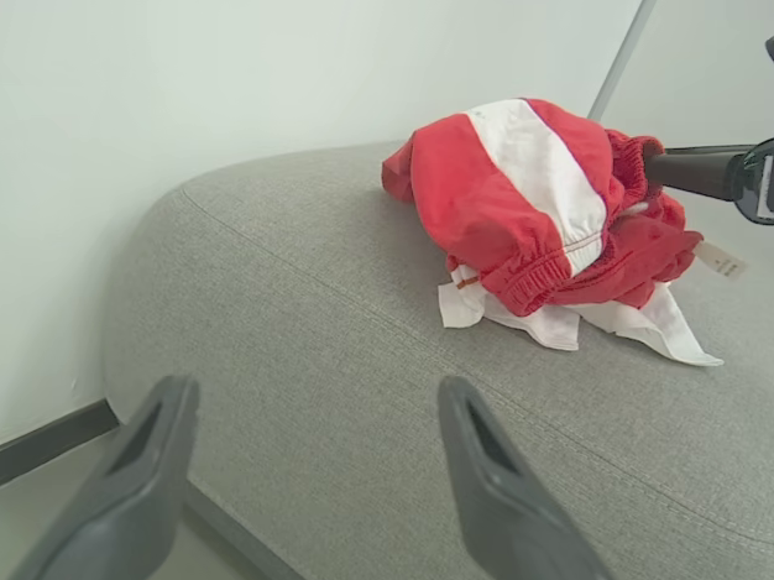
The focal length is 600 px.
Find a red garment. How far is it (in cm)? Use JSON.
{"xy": [542, 212], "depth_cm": 30.4}
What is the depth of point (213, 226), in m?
0.447
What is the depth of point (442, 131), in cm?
37.3
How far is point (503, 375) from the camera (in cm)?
36.9
